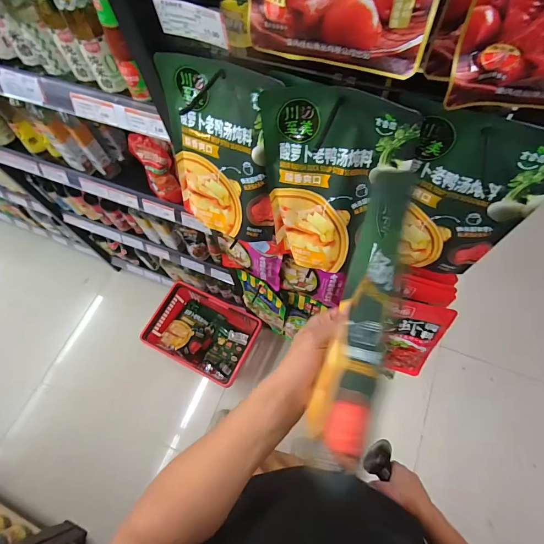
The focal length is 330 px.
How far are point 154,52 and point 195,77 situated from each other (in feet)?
0.174

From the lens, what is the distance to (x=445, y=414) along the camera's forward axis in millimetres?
1960

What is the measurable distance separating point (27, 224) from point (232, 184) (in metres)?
1.549

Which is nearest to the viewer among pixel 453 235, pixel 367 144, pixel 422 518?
pixel 367 144

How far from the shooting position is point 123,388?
1.921 m

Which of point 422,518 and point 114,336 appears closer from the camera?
point 422,518

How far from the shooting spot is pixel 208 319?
1452mm

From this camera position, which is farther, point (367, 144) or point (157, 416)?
point (157, 416)

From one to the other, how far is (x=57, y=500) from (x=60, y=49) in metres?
1.972

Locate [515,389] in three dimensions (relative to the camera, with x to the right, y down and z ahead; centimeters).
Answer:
(131.2, 63.0, 178.6)

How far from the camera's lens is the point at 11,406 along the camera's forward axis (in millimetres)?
1587

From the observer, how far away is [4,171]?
1051 mm

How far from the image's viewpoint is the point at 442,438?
1918mm

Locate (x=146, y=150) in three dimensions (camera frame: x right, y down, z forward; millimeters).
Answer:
(-266, -258, 702)

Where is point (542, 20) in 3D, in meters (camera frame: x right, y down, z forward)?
(0.160, -0.149, 0.196)

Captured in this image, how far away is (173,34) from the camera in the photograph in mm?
388

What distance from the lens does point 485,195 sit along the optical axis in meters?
0.384

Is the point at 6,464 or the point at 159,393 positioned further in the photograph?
the point at 159,393

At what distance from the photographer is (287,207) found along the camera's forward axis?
0.484 m

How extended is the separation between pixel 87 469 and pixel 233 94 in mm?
2034

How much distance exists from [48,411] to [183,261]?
4.073ft

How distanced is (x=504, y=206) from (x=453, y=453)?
1.985m

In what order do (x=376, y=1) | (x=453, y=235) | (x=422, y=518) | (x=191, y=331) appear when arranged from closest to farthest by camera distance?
(x=376, y=1) → (x=453, y=235) → (x=422, y=518) → (x=191, y=331)
